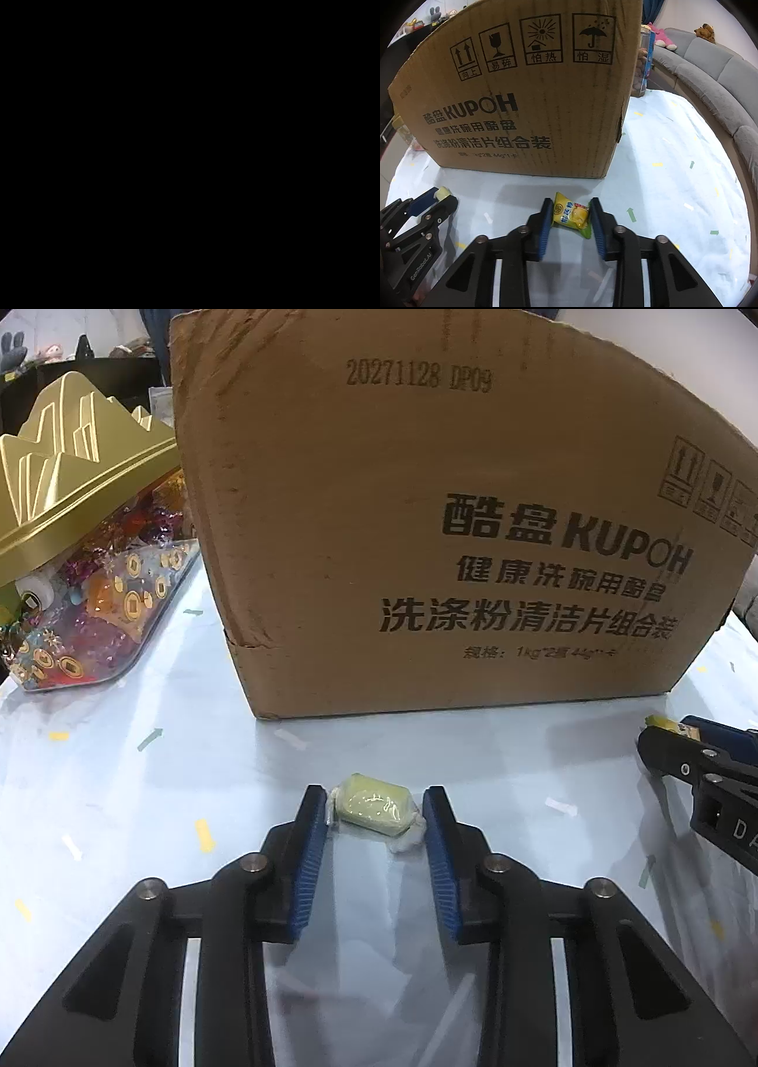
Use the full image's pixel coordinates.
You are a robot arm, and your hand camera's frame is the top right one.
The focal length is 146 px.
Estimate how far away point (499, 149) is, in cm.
11.1
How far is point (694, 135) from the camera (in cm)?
17.9
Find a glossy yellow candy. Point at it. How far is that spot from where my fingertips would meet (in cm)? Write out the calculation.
Where the fingertips would meet: pixel (572, 202), depth ≈ 12.9 cm
Glossy yellow candy: pixel (572, 215), depth ≈ 10.8 cm
Ahead = object depth − fingertip depth = 10.8 − 12.9 = -2.1 cm
Right of the fingertips ≈ 0.0 cm
Down from the fingertips ≈ 0.4 cm
Total distance = √(ahead² + right² + down²) = √((-2.1)² + 0.0² + 0.4²) = 2.1 cm
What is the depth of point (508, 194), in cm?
13.4
